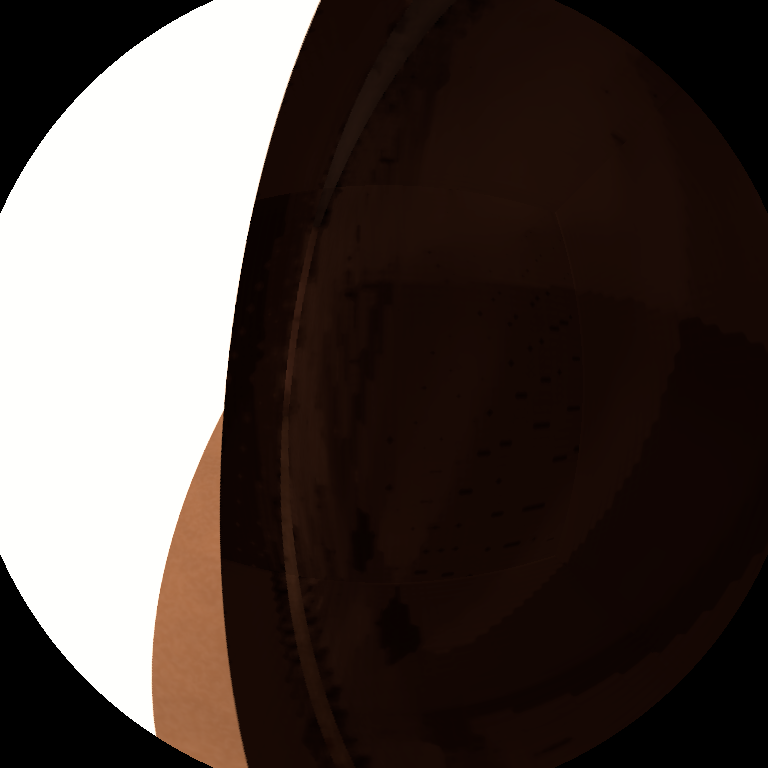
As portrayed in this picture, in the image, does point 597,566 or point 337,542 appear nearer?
point 597,566

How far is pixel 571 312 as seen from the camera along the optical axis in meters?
0.062

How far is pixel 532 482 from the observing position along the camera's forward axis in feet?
0.230

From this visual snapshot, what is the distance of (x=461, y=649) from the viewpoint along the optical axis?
2.82 inches

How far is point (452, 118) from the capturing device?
11.8 centimetres

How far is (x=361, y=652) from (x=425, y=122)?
61.1 centimetres

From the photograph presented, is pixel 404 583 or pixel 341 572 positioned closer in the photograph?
pixel 404 583

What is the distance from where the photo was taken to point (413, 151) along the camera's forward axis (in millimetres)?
185

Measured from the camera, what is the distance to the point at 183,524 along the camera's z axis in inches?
47.34

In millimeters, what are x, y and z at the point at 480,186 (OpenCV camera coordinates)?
(52, -106, 100)

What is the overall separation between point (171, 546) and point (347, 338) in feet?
6.177

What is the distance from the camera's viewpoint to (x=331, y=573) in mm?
333

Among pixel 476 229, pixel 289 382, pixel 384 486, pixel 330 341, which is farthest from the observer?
pixel 289 382

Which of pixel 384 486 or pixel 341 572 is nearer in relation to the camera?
pixel 384 486

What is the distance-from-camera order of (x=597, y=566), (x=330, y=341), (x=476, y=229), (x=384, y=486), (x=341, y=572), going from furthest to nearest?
(x=330, y=341) → (x=341, y=572) → (x=384, y=486) → (x=476, y=229) → (x=597, y=566)

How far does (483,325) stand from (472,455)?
0.056 meters

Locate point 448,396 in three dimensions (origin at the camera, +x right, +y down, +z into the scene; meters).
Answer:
(0.032, 0.006, 0.121)

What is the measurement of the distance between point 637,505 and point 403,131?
1.377 ft

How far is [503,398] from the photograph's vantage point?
88 millimetres

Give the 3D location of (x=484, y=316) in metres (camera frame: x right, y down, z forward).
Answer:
(0.043, -0.029, 0.101)

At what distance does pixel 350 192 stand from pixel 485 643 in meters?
0.829

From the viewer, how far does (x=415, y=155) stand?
18.0 cm

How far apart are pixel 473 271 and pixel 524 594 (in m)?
0.139
